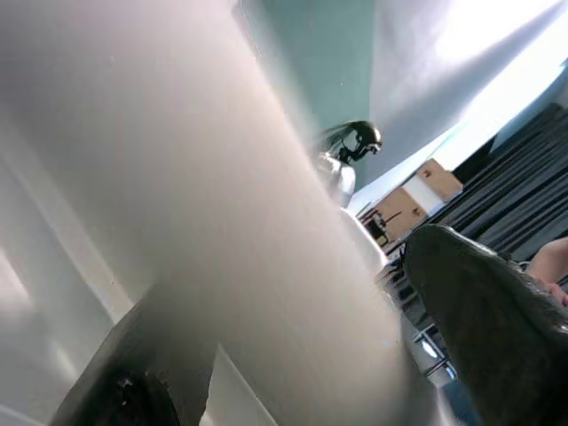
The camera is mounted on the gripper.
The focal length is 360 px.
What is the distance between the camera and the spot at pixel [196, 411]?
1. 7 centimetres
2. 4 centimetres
1.
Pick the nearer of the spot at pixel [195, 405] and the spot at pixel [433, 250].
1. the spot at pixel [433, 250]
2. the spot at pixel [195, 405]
2.
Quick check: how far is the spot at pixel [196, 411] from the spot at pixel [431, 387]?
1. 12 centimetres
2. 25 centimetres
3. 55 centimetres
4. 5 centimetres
4.
